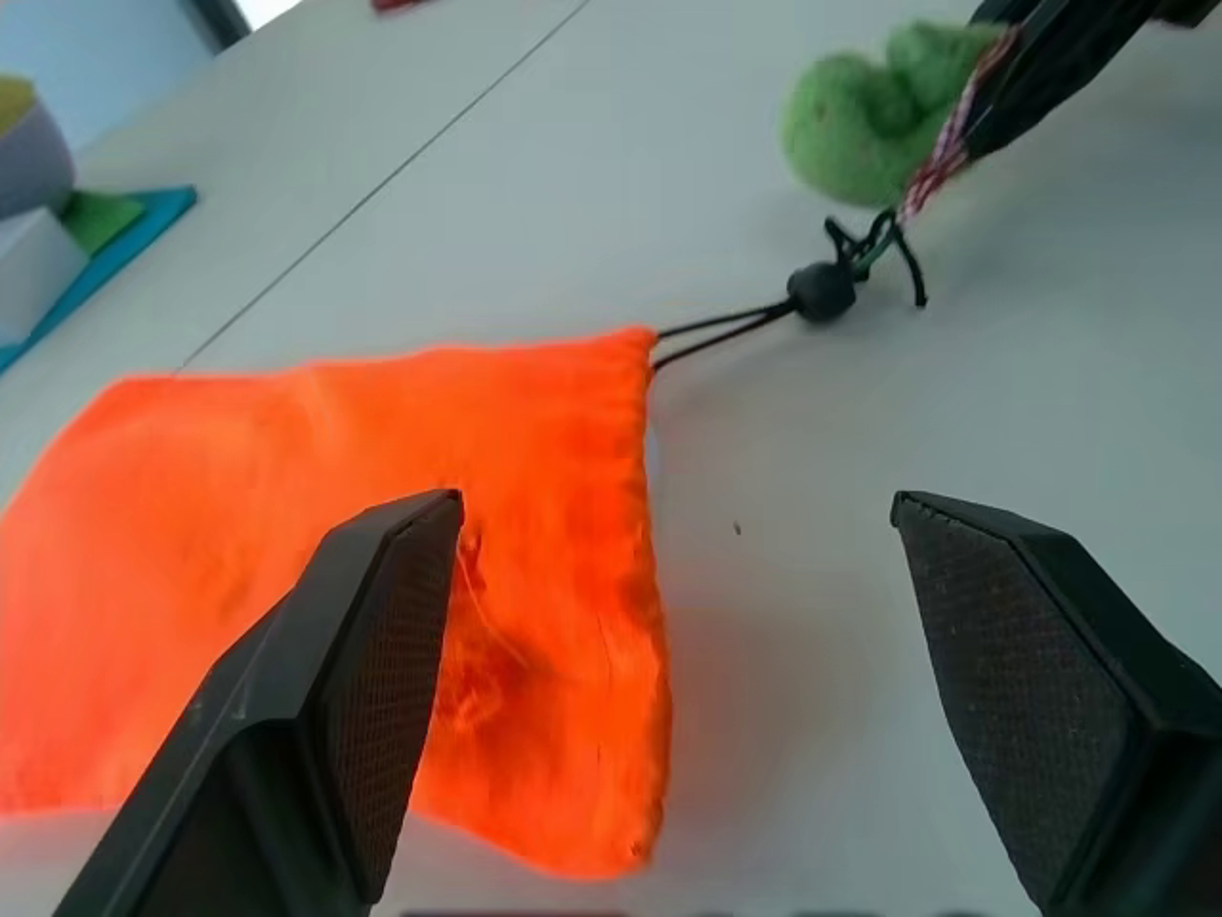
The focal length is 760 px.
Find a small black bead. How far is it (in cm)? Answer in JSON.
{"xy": [821, 291], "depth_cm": 20.5}
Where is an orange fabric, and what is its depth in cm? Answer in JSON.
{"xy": [176, 511], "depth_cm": 20.1}
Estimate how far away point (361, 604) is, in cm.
7.0
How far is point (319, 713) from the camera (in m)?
0.06
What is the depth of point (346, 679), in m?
0.07
